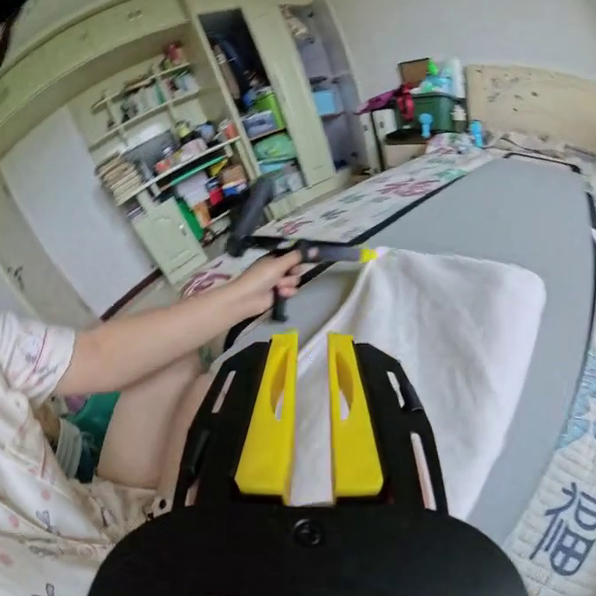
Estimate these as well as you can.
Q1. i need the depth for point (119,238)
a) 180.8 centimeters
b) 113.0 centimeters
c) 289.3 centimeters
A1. c)

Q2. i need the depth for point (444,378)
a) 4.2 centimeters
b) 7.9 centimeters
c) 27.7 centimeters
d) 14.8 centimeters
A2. c)

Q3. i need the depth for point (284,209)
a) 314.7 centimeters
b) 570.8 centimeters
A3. a)

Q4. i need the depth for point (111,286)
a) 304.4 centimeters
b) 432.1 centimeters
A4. a)

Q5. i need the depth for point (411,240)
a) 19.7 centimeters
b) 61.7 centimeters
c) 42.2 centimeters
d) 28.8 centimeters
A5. b)

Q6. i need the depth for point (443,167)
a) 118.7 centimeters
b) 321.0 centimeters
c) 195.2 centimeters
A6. a)

